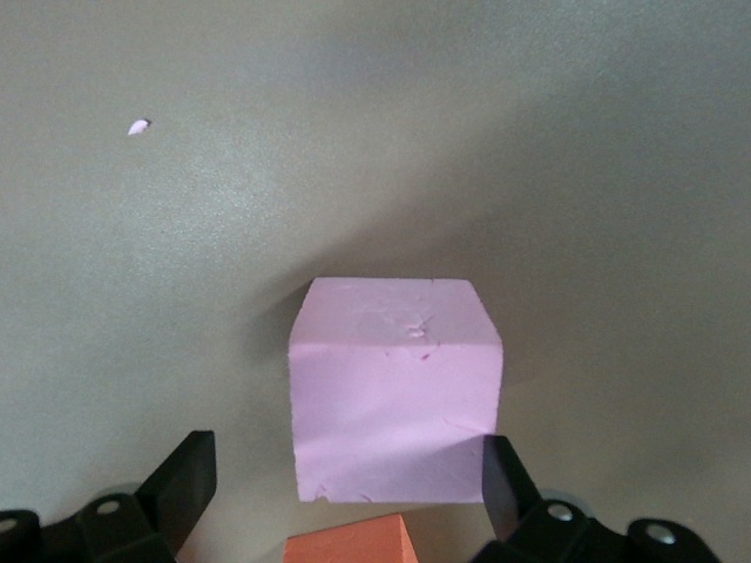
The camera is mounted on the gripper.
In a depth map coloured red for near and blue for far, would the pink block located at 397,358 be bluer than the orange block located at 379,540?
no

If the orange block located at 379,540 were put where the pink block located at 397,358 is and the pink block located at 397,358 where the orange block located at 379,540 is, would the pink block located at 397,358 be moving toward the camera?
no

If objects were handed over in order from the top of the image to the bottom, which of the orange block located at 379,540 or the pink block located at 397,358 would be handed over last?
the orange block

